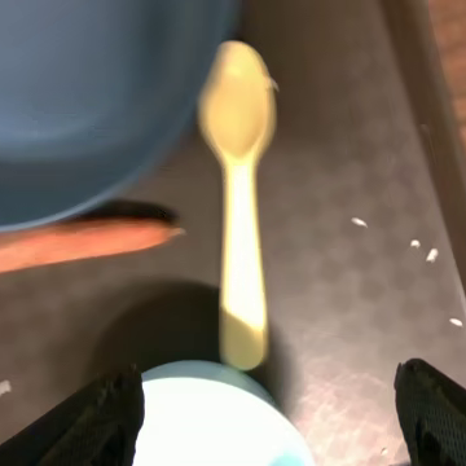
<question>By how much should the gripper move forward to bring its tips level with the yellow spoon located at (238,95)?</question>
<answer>The approach-axis offset between the TCP and the yellow spoon located at (238,95) is 136 millimeters.</answer>
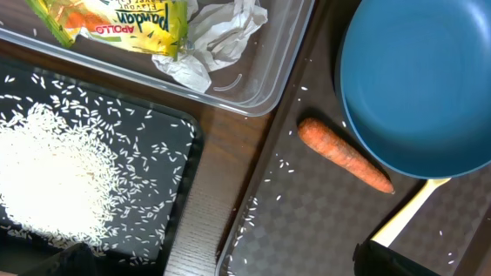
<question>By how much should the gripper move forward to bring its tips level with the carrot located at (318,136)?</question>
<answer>The approach-axis offset between the TCP and the carrot located at (318,136) is 183 millimeters.</answer>
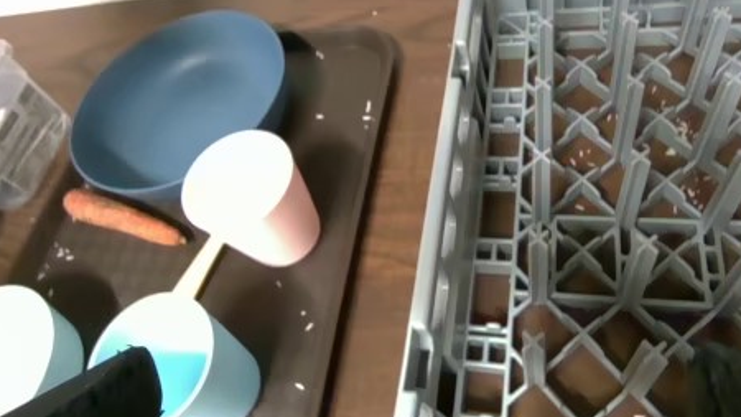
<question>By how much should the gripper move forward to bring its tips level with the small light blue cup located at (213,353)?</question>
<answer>The approach-axis offset between the TCP and the small light blue cup located at (213,353) is 155 millimeters.</answer>
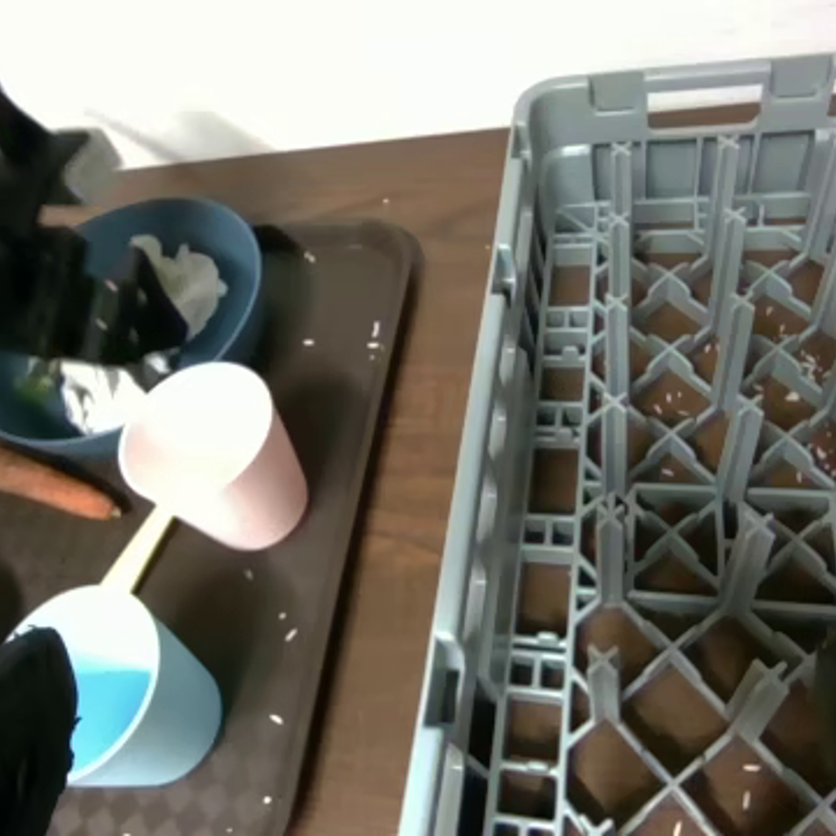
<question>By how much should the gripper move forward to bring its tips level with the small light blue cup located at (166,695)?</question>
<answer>The approach-axis offset between the TCP and the small light blue cup located at (166,695) is 152 millimeters.</answer>
